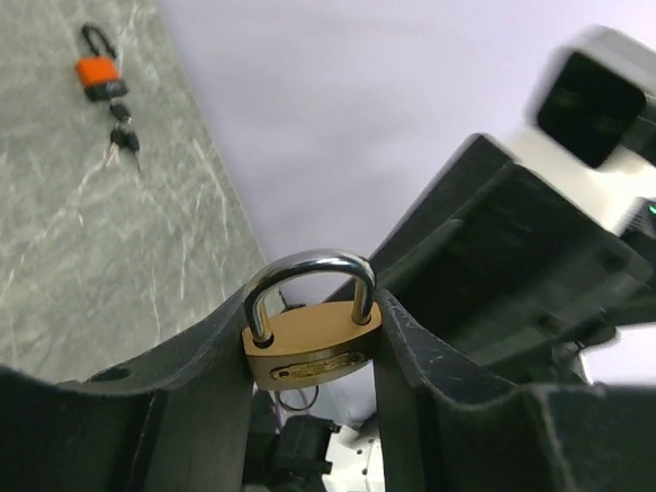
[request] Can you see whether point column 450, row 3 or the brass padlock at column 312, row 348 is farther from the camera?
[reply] point column 450, row 3
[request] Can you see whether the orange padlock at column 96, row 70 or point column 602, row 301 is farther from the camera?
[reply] the orange padlock at column 96, row 70
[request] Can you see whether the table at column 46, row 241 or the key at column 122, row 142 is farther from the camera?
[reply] the key
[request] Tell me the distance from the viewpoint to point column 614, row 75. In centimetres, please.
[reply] 15.7 centimetres
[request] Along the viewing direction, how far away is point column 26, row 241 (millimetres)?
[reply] 402 millimetres
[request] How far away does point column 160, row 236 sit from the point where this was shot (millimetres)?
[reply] 544 millimetres
